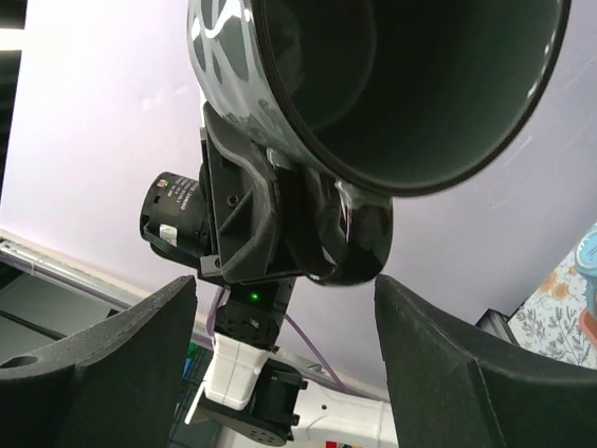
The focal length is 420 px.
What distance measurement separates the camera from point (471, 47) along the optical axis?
136mm

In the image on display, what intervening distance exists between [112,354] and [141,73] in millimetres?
676

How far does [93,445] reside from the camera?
7.1cm

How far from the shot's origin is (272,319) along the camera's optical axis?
33.1cm

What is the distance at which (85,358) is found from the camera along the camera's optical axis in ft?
0.25

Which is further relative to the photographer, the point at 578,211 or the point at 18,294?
the point at 18,294

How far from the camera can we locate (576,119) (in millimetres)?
623

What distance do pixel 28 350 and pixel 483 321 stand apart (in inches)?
137.70

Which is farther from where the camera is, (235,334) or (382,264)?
(235,334)

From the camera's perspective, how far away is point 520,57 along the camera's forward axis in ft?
0.39

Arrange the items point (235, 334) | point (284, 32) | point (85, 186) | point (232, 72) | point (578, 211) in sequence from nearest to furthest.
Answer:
point (232, 72) < point (284, 32) < point (235, 334) < point (578, 211) < point (85, 186)

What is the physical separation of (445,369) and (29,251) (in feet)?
3.06

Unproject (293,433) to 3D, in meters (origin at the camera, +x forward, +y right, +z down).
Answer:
(0.515, -0.006, 0.263)

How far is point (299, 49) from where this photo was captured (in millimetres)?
163

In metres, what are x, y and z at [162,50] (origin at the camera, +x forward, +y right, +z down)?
(0.643, -0.212, -0.271)

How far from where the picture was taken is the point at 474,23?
134 mm

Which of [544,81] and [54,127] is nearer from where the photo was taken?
[544,81]

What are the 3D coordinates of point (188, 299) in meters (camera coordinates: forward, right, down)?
(0.136, -0.036, 0.025)

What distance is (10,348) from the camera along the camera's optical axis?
311.7 cm

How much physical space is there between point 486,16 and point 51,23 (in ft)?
2.39

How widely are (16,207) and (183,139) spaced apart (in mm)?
387

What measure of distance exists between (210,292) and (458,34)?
718 millimetres

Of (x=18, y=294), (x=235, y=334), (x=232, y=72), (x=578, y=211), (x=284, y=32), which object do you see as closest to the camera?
(x=232, y=72)
